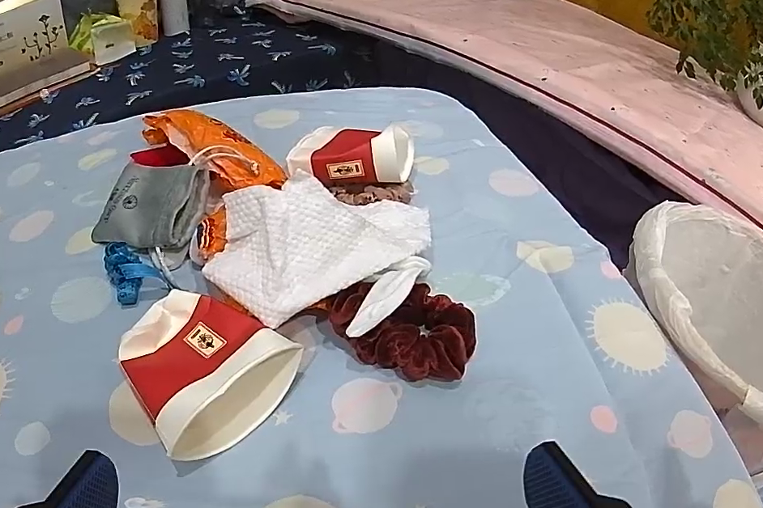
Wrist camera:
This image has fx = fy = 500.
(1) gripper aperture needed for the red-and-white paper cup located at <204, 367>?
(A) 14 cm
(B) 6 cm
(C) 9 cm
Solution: C
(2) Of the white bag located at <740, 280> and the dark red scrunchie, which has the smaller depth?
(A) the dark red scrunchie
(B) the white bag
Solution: A
